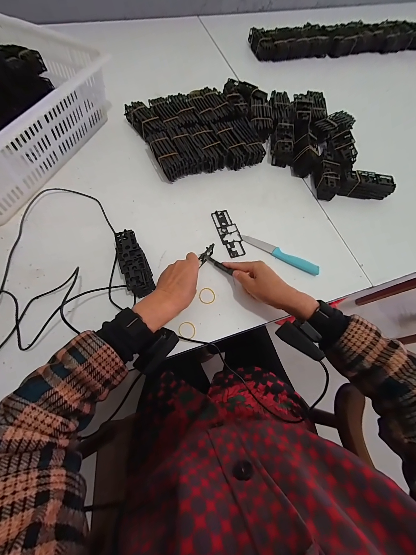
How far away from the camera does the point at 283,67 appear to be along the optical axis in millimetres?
819

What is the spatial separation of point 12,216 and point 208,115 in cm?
52.8

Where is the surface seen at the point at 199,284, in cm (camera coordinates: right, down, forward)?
(-1.7, 1.3, 43.9)

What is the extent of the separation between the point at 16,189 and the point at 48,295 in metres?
0.238

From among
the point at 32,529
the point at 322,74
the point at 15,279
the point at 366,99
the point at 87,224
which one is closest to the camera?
the point at 32,529

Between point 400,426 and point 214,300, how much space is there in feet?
0.997

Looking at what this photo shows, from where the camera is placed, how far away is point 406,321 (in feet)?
4.152

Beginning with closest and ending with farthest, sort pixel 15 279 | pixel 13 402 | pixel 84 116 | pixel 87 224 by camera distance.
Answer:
pixel 13 402, pixel 15 279, pixel 87 224, pixel 84 116

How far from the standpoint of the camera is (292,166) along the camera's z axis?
0.583 metres

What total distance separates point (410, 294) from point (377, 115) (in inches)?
38.01

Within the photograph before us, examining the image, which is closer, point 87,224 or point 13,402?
point 13,402

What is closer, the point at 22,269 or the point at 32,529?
the point at 32,529

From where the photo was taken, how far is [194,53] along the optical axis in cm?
79.9

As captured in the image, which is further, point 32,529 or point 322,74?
point 322,74

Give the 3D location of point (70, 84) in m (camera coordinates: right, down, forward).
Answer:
(-0.293, -0.410, 0.473)

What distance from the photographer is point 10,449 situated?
0.203 meters

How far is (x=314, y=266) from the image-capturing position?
1.524 feet

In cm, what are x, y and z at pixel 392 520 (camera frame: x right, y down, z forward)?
(14.3, 18.8, 17.2)

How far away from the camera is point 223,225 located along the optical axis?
0.501 meters

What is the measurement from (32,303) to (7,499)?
0.316 metres

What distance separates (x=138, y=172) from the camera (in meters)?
0.552

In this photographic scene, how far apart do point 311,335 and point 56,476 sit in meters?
0.328

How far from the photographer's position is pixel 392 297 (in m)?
1.357
